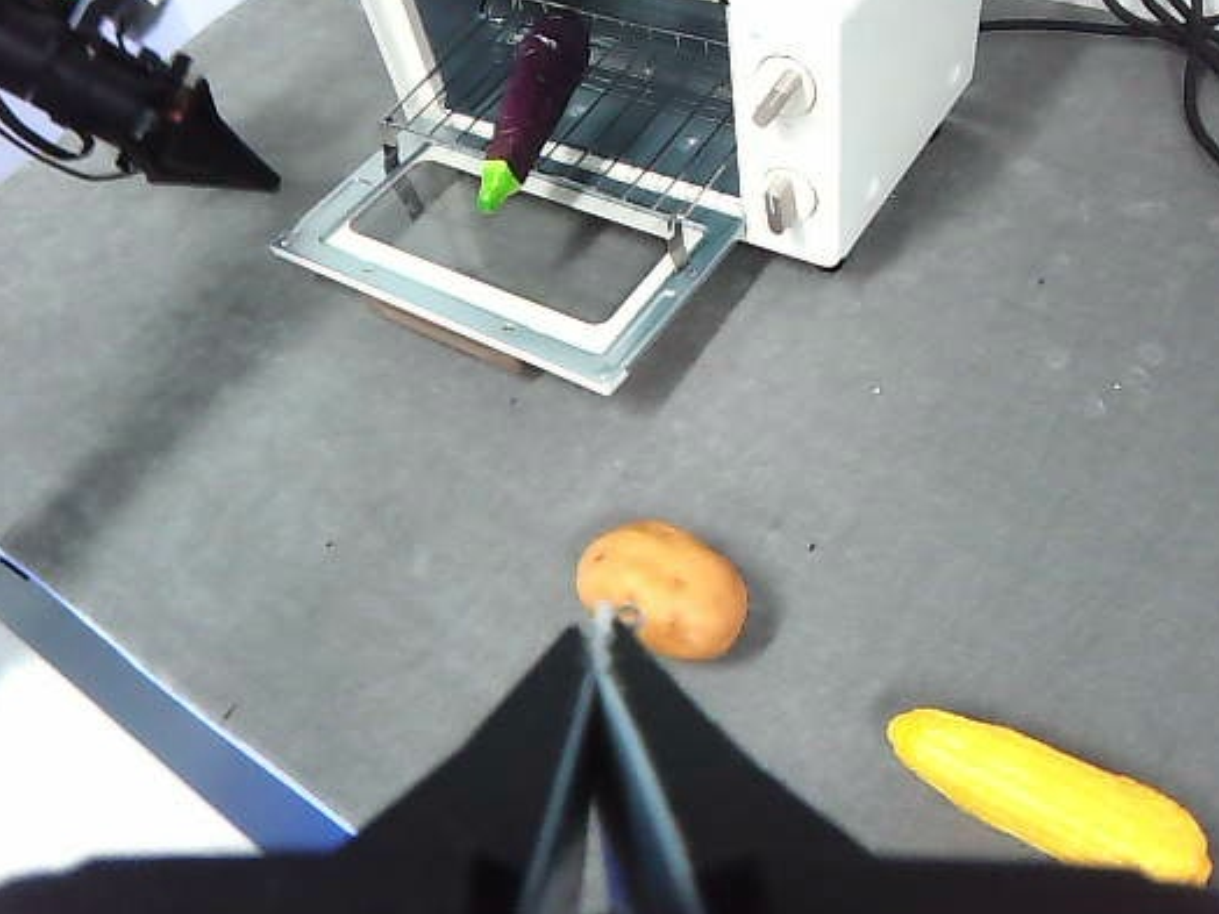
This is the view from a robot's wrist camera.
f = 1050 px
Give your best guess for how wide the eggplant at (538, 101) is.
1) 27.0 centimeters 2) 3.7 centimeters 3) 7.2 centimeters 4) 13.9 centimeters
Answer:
2)
